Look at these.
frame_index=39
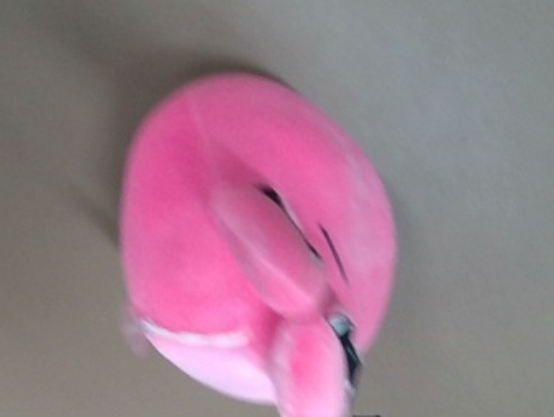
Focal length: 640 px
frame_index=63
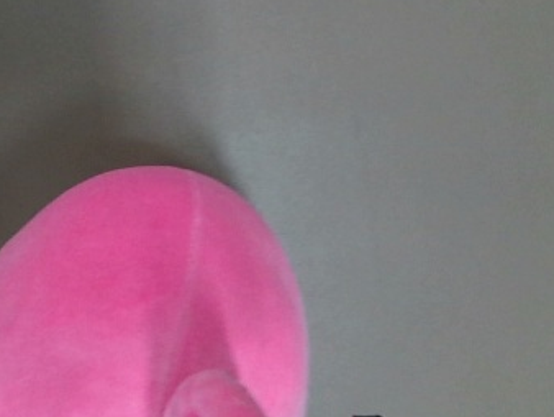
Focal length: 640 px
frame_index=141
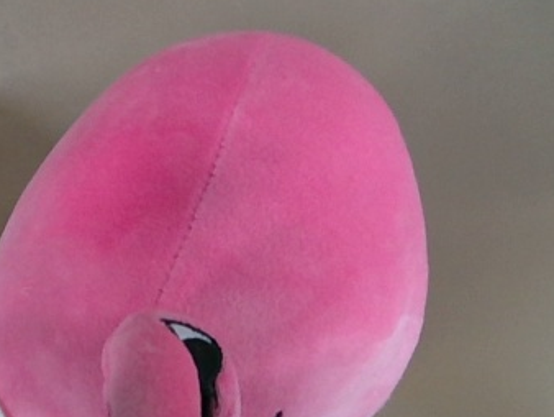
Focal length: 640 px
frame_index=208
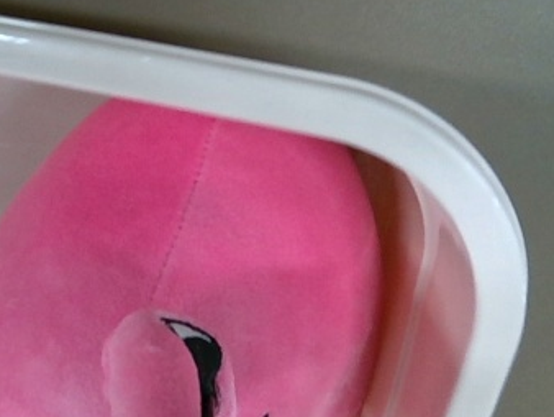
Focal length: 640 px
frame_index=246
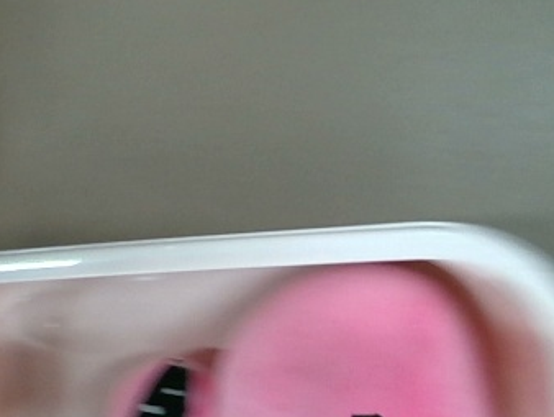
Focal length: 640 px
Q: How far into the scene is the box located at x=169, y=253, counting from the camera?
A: About 10.1 in
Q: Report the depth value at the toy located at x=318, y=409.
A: About 11.1 in
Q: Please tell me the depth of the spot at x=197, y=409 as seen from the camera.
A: About 13.1 in
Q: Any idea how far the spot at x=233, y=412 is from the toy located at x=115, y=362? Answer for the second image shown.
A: About 1.6 in
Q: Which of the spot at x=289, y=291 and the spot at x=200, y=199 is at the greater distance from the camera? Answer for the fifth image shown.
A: The spot at x=200, y=199
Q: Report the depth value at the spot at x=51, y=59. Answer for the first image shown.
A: About 15.8 in
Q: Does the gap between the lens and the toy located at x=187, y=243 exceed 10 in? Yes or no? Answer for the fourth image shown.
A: No
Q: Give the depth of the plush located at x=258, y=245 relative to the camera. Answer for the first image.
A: About 10.2 in
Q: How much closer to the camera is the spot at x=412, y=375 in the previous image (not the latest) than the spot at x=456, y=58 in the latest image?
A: 6.7 in
